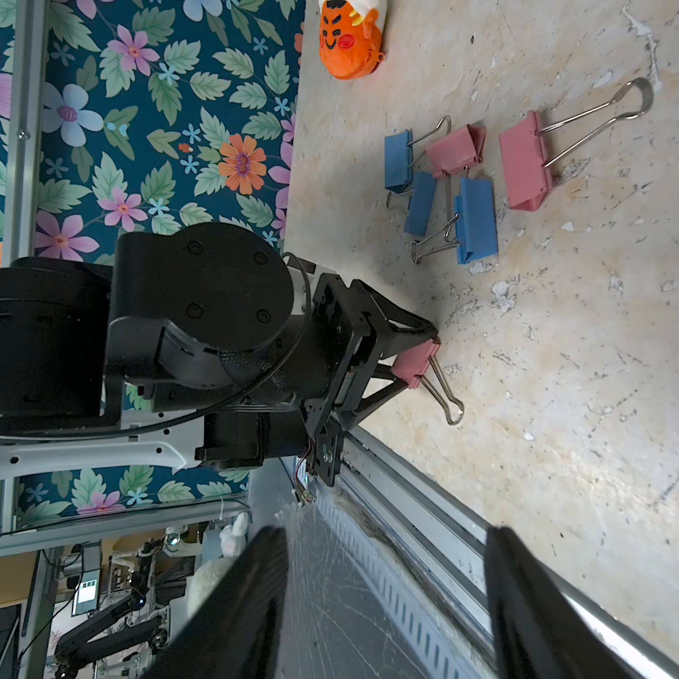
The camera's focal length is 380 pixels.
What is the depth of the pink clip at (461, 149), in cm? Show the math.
True span ≈ 4.4 cm
Endpoints: (431, 162), (485, 139)
Apparent span = √((485 − 431)² + (162 − 139)²) = 59 px
Distance from the camera = focal length × true span ÷ apparent span = 380 × 4.4 ÷ 59 = 28.3 cm
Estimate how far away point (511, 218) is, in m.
0.26
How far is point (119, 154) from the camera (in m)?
0.66
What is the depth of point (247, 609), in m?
0.08
